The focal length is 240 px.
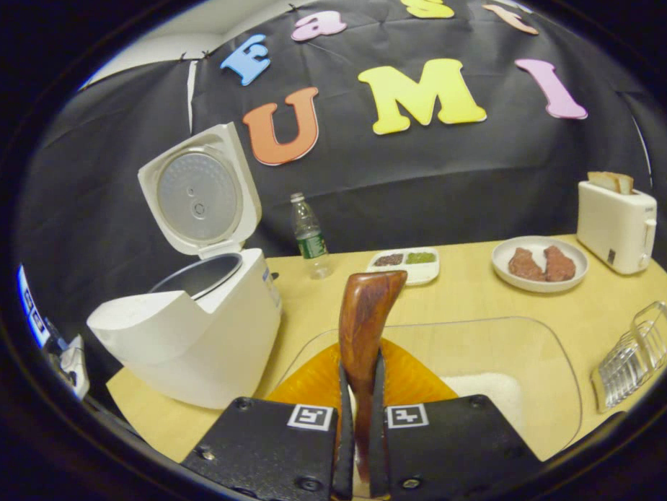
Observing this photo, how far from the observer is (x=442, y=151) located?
0.58 m

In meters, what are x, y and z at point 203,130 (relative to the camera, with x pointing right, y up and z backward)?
(-0.570, 0.571, -0.740)

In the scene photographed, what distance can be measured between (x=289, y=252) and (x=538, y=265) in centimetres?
80.5

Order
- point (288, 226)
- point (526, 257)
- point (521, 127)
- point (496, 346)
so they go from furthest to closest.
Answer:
point (288, 226)
point (521, 127)
point (526, 257)
point (496, 346)

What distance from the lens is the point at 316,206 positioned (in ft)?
2.59

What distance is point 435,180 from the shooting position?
24.40 inches

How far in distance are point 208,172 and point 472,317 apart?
1.627 ft

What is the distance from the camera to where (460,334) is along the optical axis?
263 millimetres

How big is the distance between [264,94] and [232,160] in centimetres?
61.6

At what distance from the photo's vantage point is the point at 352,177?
0.72 m

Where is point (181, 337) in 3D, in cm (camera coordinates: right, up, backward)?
(-12.9, -8.0, -14.9)

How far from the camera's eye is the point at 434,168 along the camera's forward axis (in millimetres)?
610

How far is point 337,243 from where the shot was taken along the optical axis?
0.83 meters

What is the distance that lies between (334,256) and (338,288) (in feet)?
0.67

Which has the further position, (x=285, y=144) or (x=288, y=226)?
(x=288, y=226)

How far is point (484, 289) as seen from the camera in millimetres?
337

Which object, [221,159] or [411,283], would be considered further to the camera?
[411,283]

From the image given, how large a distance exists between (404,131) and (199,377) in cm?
78.2

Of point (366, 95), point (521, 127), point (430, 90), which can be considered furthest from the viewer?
point (366, 95)

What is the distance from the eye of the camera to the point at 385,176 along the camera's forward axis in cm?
68.5

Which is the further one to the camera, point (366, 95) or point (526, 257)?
point (366, 95)

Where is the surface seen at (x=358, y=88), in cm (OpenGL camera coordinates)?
(6.5, 61.1, -58.7)

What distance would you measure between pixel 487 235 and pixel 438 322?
474mm
